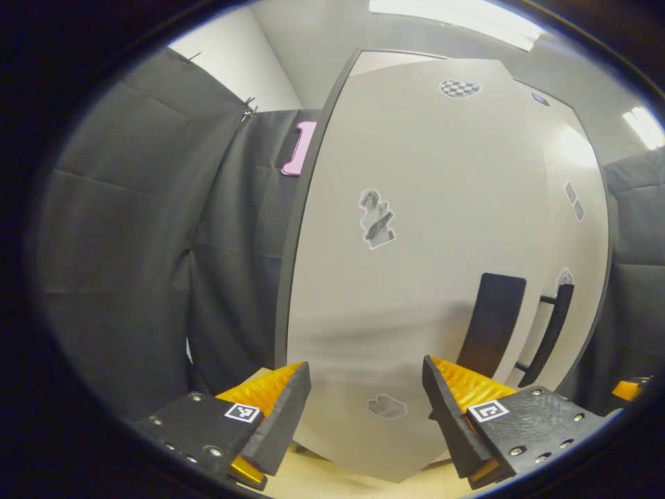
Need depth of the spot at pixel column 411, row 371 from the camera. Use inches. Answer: 7.2 inches
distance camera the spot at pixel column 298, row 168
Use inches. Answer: 37.1 inches
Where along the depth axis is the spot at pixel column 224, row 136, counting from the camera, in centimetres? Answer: 96.5 centimetres
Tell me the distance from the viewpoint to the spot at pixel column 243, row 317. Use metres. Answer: 0.869 metres
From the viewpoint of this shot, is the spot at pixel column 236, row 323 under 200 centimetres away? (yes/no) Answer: yes
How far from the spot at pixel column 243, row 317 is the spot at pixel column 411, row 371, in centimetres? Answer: 85.3 centimetres
